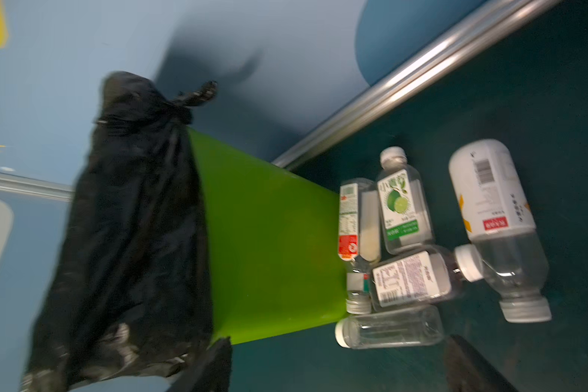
Someone behind the camera is looking at the green-print bottle at pixel (405, 213). Which way should they turn their head to see the white-cap bottle at pixel (497, 217), left or right?
right

Is pulling the white-cap bottle at pixel (497, 217) to the left in the photo a way to move it away from the green-print bottle at pixel (405, 213)?
no

